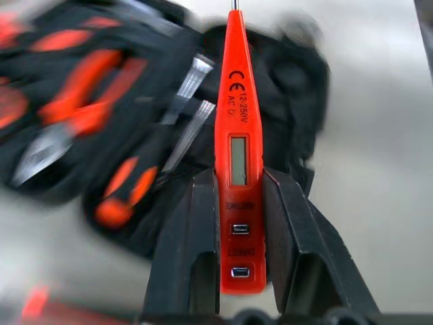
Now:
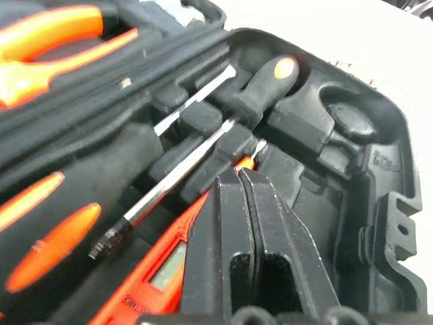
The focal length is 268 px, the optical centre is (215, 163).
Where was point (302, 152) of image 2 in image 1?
hidden
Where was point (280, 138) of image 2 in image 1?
hidden
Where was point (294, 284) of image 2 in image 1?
on the gripper
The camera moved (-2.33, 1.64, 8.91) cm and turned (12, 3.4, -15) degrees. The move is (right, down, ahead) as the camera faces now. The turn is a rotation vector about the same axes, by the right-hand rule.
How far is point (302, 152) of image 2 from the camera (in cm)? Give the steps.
In image 1: hidden, so can't triangulate
Depth by eye ≈ 15.3 cm
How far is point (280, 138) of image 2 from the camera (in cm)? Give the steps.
In image 1: hidden, so can't triangulate
Depth by eye ≈ 15.5 cm
